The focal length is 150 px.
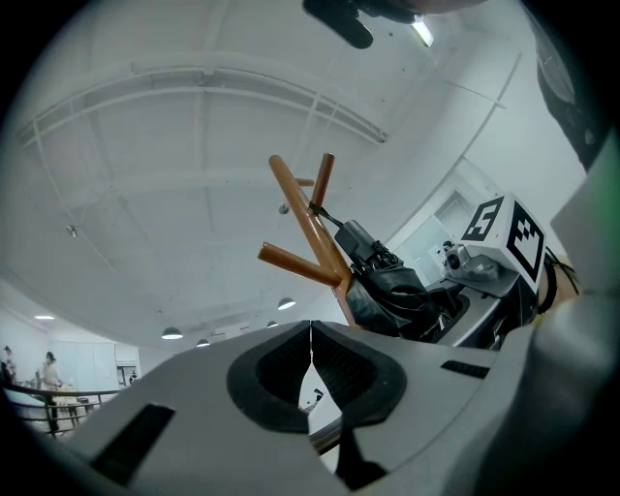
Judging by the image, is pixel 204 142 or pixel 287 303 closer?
pixel 204 142

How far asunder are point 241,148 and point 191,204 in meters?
1.21

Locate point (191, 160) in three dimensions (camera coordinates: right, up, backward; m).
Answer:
(-1.575, 1.190, -1.438)

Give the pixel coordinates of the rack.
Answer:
[310, 228]

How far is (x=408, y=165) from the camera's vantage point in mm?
1924

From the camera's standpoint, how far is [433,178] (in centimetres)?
167.4

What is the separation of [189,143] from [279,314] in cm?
661.1

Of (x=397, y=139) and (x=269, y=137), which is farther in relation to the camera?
(x=397, y=139)

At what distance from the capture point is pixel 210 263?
307.8 cm

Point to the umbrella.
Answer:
(387,291)

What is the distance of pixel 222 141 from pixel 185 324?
573.9cm

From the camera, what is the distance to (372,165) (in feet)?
7.92

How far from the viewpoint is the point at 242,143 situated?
1.60 meters

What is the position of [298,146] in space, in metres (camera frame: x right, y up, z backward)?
(-0.170, 1.561, -1.936)

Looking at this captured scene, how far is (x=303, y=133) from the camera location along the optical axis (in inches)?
70.06

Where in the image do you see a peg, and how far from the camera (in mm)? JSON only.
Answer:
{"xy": [316, 198], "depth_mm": 186}

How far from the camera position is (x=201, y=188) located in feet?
5.94

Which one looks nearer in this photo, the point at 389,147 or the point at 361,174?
the point at 389,147

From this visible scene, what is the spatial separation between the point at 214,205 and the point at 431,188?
346.5 centimetres

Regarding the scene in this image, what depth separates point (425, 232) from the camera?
11.367ft
